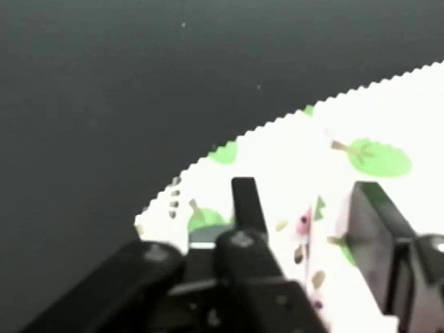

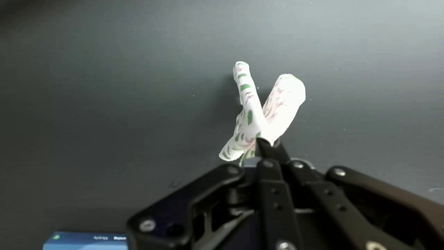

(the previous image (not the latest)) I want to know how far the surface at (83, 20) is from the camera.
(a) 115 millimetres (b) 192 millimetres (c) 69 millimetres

b

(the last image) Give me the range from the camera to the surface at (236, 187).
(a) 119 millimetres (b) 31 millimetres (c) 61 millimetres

a

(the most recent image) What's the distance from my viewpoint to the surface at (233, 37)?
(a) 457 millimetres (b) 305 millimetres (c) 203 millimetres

a

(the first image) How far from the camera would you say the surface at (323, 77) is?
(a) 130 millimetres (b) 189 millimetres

b

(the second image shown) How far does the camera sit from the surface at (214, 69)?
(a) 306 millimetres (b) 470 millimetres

b

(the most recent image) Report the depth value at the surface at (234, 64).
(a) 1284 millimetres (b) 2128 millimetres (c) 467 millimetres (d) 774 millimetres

c

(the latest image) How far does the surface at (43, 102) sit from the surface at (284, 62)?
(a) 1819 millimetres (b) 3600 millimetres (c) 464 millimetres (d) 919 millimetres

c

